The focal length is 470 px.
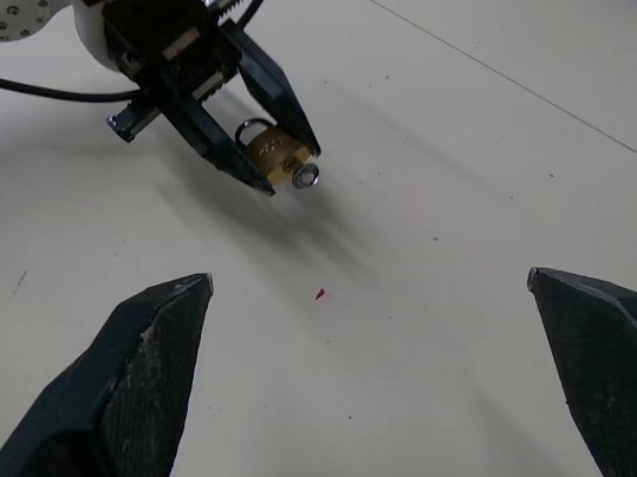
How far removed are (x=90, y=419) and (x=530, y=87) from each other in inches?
14.13

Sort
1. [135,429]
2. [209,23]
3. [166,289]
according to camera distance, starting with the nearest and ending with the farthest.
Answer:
1. [135,429]
2. [166,289]
3. [209,23]

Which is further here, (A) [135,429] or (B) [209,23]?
(B) [209,23]

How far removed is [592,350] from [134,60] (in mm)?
209

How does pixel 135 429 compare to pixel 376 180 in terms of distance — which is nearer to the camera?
pixel 135 429

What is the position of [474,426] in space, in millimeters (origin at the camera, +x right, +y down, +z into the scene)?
(57, 68, 167)

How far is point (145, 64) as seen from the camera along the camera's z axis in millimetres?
208

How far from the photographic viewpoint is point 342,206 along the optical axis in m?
0.26

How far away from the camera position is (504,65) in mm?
357

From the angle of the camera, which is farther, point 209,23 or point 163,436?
point 209,23

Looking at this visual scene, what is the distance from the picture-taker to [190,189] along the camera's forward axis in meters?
0.27

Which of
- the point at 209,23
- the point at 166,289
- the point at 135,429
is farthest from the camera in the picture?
the point at 209,23

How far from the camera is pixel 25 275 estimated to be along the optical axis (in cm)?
23.7

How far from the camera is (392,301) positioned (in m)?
0.22

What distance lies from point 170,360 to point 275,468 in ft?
0.33

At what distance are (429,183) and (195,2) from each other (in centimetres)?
15.3

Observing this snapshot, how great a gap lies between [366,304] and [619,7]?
0.42 m

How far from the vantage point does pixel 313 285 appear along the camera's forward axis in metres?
0.23

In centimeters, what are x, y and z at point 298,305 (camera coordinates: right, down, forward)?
(-0.9, 3.2, 22.1)

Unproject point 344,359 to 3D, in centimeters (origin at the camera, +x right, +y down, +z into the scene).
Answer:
(1.1, 5.2, 20.0)

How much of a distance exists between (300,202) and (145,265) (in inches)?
3.49

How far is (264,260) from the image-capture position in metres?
0.24

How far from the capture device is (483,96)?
33.0cm
